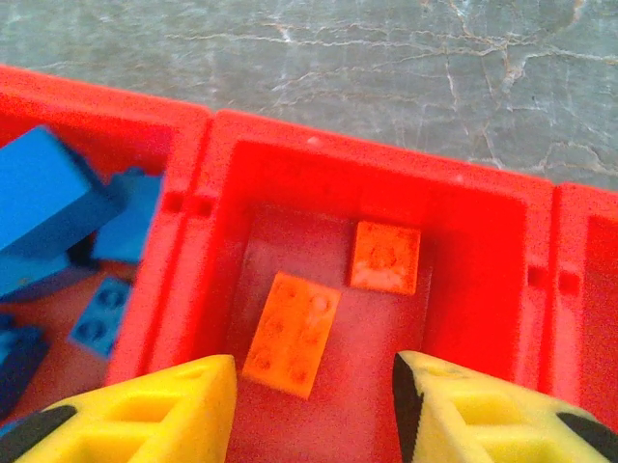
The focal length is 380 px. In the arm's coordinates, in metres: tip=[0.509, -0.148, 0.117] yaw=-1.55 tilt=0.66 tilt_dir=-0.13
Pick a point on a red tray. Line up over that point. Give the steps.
Red tray: at (377, 164)
Where the gripper would land: (293, 344)
Error right in the picture ≈ 0.026 m
Error up in the picture ≈ 0.063 m
Picture right, in the arm's axes = (cos(yaw), sin(yaw)) = (cos(-1.55), sin(-1.55)) = (0.021, -1.000)
Picture up, in the arm's axes = (-sin(yaw), cos(yaw)) = (1.000, 0.021)
Move = error right × picture right + error up × picture up = 0.026 × (0.021, -1.000) + 0.063 × (1.000, 0.021) = (0.064, -0.025) m
Goal = tip + move = (0.509, -0.148) + (0.064, -0.025) = (0.573, -0.173) m
Distance to move = √(0.064² + (-0.025)²) = 0.069 m
Lined up before the move (within 0.02 m)? 0.069 ≥ 0.02, so no
